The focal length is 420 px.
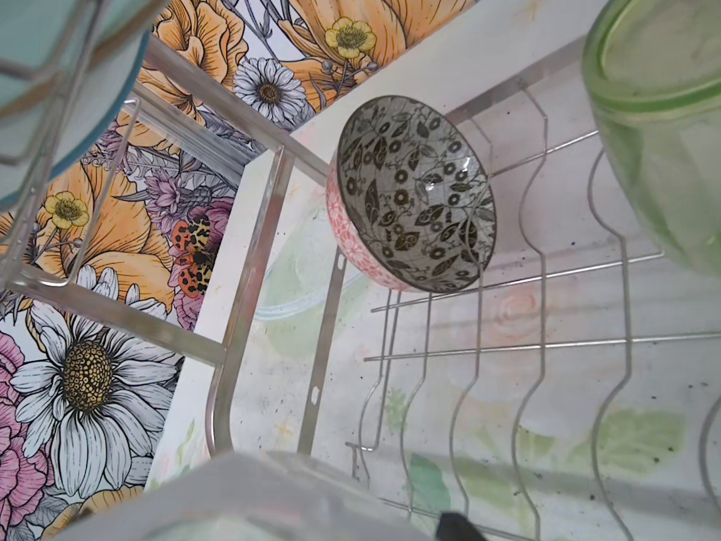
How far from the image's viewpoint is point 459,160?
30.6 cm

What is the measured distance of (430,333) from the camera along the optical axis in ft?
1.143

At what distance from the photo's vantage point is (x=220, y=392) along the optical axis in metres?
0.240

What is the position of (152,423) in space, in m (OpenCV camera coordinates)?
(-0.362, 0.250, 0.663)

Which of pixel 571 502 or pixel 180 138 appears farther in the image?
pixel 180 138

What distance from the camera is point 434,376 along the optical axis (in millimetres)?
331

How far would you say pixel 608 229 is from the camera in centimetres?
29.3

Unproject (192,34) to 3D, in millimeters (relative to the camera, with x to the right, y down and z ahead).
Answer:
(-249, -323, 599)

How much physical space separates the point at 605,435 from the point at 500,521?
72mm

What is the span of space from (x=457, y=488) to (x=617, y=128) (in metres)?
0.215

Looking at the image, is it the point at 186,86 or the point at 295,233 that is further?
the point at 295,233

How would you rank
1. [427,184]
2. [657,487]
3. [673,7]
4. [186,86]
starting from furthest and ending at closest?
[427,184] > [186,86] > [657,487] > [673,7]

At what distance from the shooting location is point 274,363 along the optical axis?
0.480 m

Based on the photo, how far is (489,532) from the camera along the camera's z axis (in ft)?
0.857

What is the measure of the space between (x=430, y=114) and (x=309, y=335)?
9.77 inches

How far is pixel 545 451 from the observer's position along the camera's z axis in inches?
10.34

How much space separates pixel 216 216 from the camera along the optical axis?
31.75 inches

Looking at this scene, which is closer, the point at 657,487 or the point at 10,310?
the point at 657,487

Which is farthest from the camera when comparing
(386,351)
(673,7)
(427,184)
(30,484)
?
(30,484)

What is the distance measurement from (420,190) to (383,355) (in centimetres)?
13.0

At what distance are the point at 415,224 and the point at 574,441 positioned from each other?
0.153 metres

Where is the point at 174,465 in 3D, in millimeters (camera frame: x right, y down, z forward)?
(-264, 260, 545)

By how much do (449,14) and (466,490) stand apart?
0.477 m
